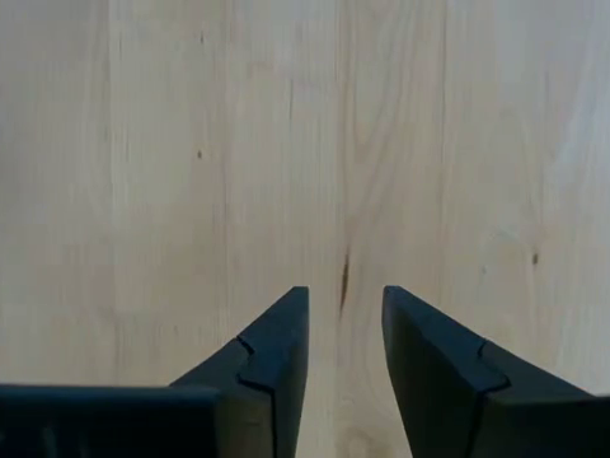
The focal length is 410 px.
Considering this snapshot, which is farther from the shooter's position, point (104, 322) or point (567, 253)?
point (567, 253)

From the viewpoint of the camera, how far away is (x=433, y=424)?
2.84 inches

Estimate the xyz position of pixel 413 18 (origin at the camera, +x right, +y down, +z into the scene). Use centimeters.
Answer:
(4.6, -9.0, 17.8)

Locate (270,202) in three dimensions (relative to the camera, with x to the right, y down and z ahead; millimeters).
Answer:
(-15, -11, 174)

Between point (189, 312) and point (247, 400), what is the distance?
133mm

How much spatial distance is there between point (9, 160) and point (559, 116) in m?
0.236

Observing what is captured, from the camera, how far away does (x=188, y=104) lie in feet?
0.554

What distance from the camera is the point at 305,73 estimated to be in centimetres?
17.4

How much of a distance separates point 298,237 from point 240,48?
0.082 m

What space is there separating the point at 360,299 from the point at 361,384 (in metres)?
0.038

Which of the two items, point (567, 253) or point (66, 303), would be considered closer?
point (66, 303)

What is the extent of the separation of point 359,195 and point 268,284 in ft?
0.178

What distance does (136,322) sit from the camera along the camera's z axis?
0.558ft

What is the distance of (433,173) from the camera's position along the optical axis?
0.182 meters

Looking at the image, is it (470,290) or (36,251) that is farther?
(470,290)

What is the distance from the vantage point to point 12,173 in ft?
0.532

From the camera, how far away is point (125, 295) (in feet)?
0.555

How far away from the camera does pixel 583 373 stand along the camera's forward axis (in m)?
0.194

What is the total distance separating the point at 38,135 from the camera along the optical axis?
0.534ft

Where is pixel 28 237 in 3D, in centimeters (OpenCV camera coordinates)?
(-11.3, 0.3, 16.4)

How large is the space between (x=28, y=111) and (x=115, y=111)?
3.4 centimetres
